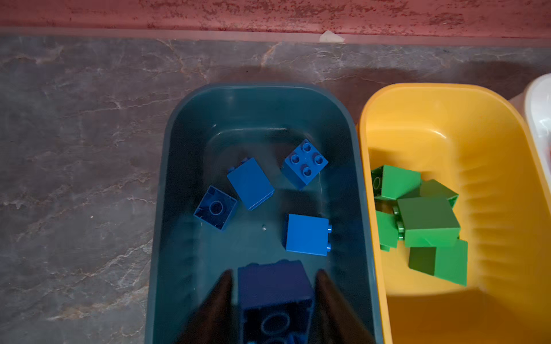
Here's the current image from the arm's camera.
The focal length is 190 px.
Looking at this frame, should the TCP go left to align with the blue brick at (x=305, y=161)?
no

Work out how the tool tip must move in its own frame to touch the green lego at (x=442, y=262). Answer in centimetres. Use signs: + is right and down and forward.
+16.1, +6.6, +6.3

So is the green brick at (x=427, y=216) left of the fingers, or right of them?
right

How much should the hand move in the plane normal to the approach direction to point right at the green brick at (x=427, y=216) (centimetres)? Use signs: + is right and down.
+13.8, +2.3

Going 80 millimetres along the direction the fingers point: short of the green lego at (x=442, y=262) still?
no

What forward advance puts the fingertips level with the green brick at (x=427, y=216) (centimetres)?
7.2

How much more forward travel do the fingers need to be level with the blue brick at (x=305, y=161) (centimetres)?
11.1

